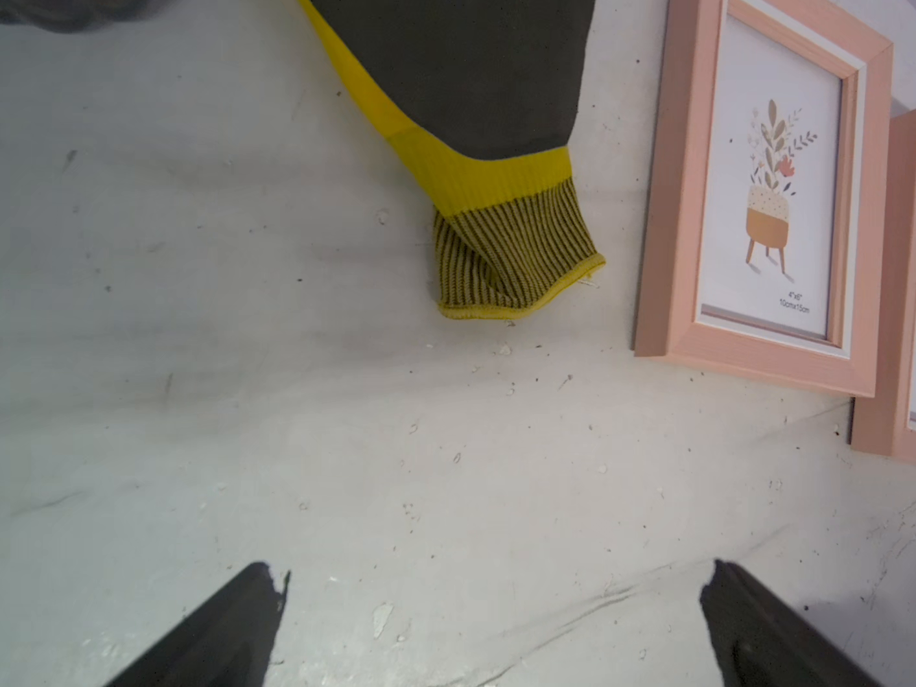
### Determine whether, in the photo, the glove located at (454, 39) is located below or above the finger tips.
above

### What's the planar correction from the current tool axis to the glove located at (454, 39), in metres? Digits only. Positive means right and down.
(-0.017, -0.107)

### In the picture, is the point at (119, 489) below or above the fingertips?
above

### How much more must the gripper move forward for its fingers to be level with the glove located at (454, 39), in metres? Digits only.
0.121

